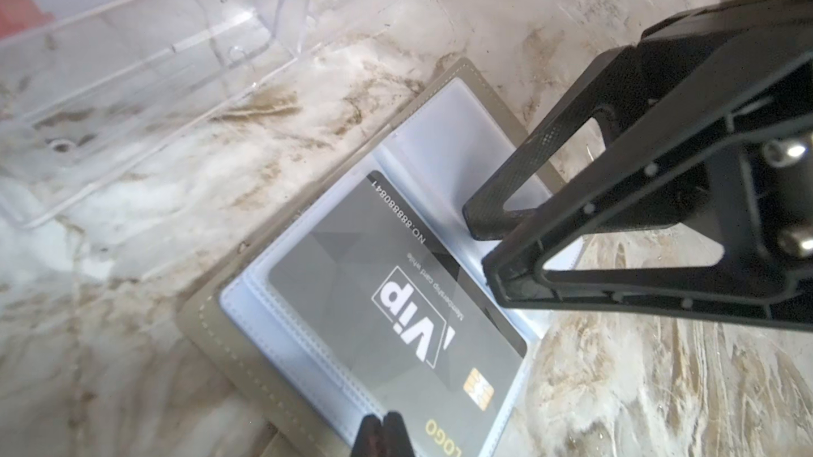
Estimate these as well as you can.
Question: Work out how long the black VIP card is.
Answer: 8.7 centimetres.

